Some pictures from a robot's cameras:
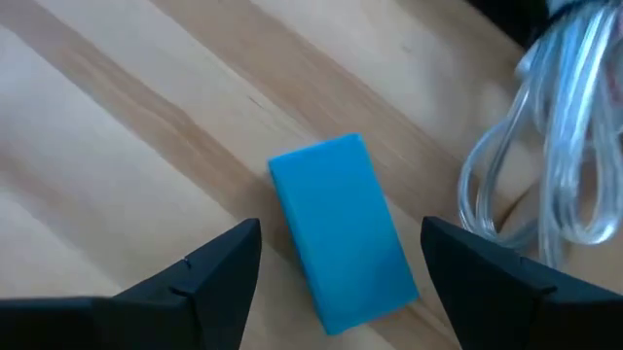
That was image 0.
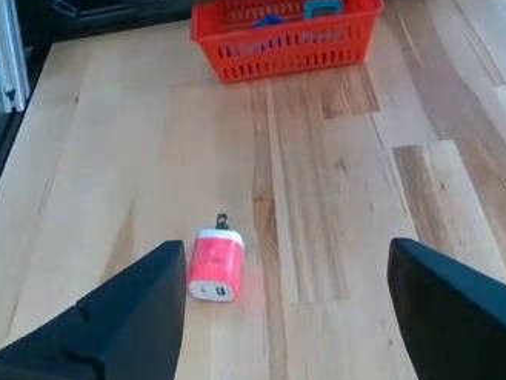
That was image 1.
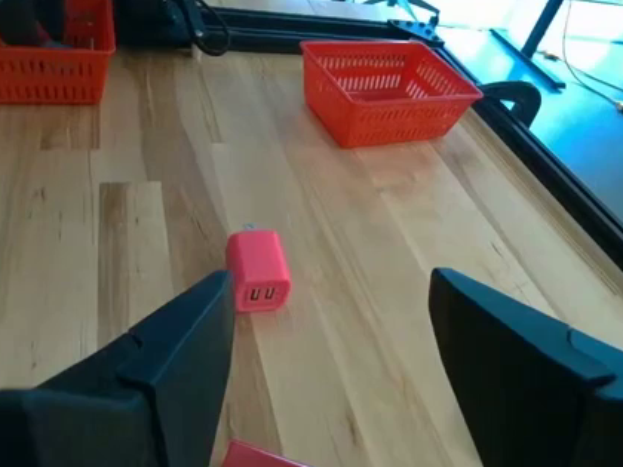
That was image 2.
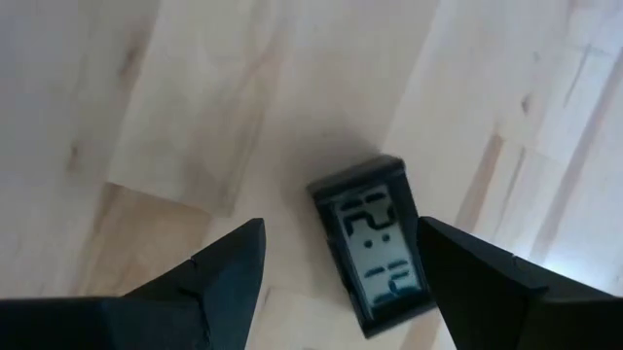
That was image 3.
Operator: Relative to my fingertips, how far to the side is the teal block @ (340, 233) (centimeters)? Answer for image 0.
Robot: left: 0.3 cm
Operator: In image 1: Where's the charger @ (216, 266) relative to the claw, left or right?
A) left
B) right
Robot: A)
